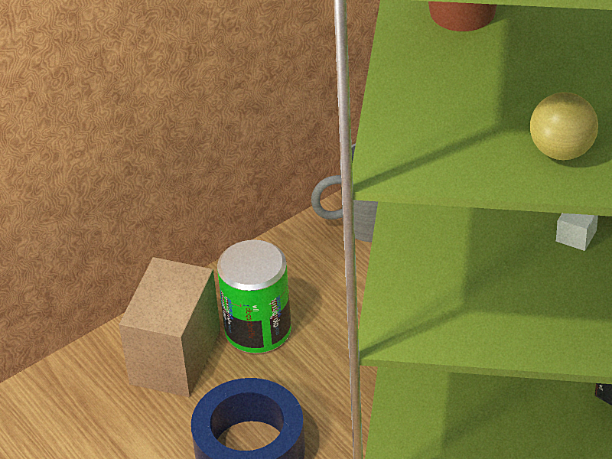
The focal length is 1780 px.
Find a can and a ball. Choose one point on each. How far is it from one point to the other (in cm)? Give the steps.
Can: pixel (255, 296), depth ≈ 187.6 cm
Ball: pixel (564, 125), depth ≈ 146.4 cm
Offset in the image plane ≈ 30.9 cm
Depth offset = 187.6 − 146.4 = 41.2 cm
Straight-line distance = √(offset in the image plane² + depth offset²) = √(30.9² + 41.2²) = 51.5 cm
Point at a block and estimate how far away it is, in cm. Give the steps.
Location: (576, 229)
Opposite edges: (557, 230), (594, 233)
Size in the image = √((594 − 557)² + (233 − 230)²) = 37 px
Physical size ≈ 3.7 cm
Depth = focal length × physical size / size in the image = 1780 × 3.7 / 37 = 178.0 cm
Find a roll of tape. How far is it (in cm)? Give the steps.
Location: (244, 408)
Opposite edges: (191, 418), (302, 418)
Size in the image = 302 − 191 = 111 px
Physical size ≈ 11.4 cm
Depth = focal length × physical size / size in the image = 1780 × 11.4 / 111 = 182.8 cm
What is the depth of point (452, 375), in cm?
190.0
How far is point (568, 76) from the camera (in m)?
1.58
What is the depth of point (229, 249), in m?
1.91
